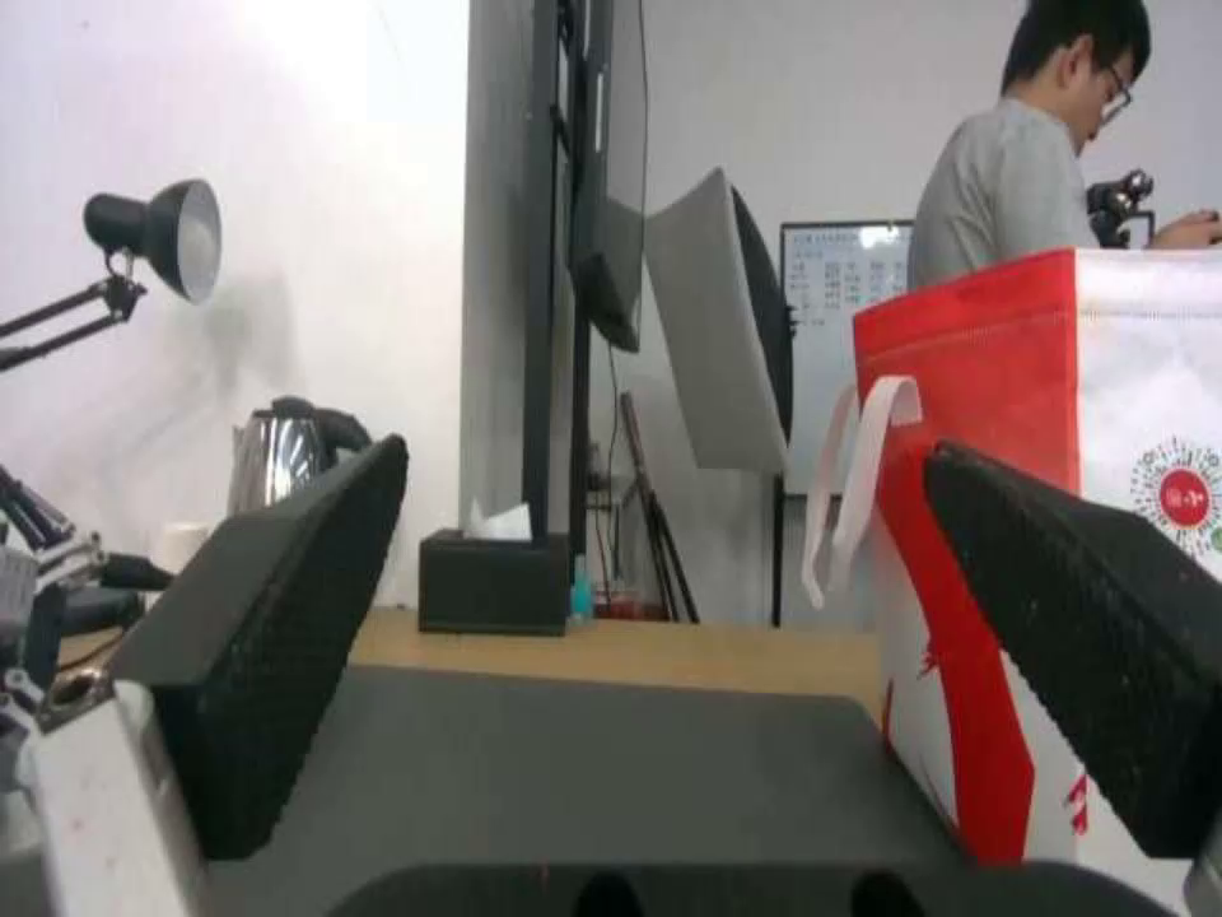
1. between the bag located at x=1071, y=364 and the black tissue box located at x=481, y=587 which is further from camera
The black tissue box
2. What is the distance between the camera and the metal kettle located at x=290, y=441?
Approx. 85.6 cm
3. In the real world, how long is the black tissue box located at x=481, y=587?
Approx. 20.0 cm
